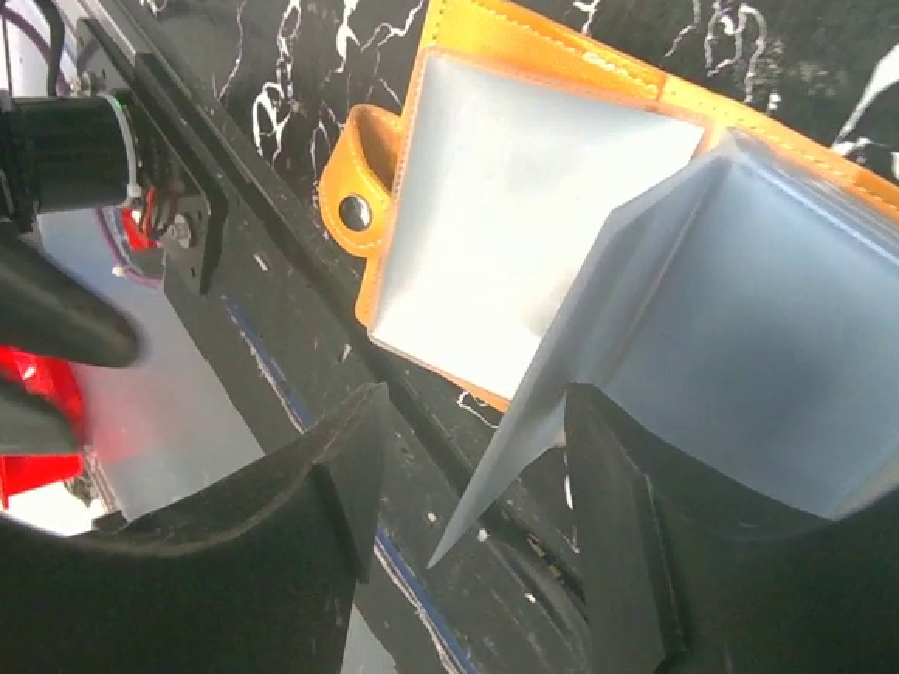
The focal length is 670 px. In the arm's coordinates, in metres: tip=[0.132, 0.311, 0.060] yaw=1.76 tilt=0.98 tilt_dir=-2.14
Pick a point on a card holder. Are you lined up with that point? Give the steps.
Card holder: pixel (481, 30)
Spot straight below the gripper: (607, 347)
Offset right in the picture: about -0.015 m
Offset up in the picture: about 0.078 m
Picture right, in the arm's axes = (cos(yaw), sin(yaw)) = (cos(1.76), sin(1.76)) = (-0.188, 0.982)
Picture up, in the arm's axes = (-sin(yaw), cos(yaw)) = (-0.982, -0.188)
Move = offset right * picture right + offset up * picture up = -0.015 * (-0.188, 0.982) + 0.078 * (-0.982, -0.188) = (-0.074, -0.029) m
New position = tip + move = (0.132, 0.311) + (-0.074, -0.029) = (0.058, 0.282) m
Length of the move = sqrt((-0.074)^2 + (-0.029)^2) = 0.079 m
Lined up (within 0.02 m)? 0.079 >= 0.02, so no
